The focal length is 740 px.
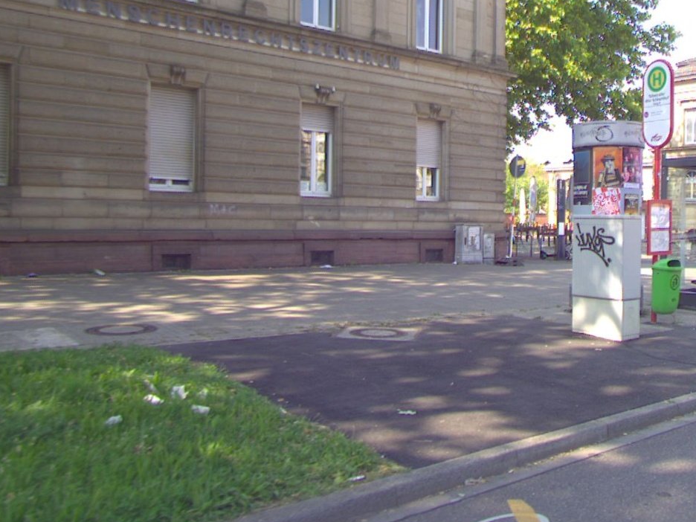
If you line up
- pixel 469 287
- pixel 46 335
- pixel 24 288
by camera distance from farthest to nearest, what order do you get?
pixel 469 287, pixel 24 288, pixel 46 335

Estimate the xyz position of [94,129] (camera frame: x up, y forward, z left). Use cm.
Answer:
(240, 1452, 474)

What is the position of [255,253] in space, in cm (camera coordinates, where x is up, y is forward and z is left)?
(18, 1649, 197)

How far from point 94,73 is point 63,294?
4.94 meters

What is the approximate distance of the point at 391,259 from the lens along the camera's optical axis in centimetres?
1854

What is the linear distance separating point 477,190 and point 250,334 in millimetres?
12693

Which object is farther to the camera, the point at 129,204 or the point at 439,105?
the point at 439,105

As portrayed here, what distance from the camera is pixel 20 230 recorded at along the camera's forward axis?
45.7ft

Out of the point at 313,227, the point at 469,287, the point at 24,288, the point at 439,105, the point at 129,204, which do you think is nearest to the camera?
the point at 24,288

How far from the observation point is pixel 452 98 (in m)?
19.5

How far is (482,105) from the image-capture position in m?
20.1

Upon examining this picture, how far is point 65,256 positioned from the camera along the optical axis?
14363 millimetres

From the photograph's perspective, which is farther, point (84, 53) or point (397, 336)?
point (84, 53)

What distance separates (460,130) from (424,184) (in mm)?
1766

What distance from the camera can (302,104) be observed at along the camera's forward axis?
55.8 feet

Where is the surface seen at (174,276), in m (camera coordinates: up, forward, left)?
(-0.26, 14.20, 3.16)

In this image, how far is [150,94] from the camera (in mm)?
15362

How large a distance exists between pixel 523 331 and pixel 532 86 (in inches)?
1165

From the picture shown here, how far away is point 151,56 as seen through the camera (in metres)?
15.0

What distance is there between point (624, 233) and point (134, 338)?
559 cm

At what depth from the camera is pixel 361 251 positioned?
18.1 metres

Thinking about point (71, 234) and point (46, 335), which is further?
point (71, 234)

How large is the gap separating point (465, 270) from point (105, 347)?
35.0ft
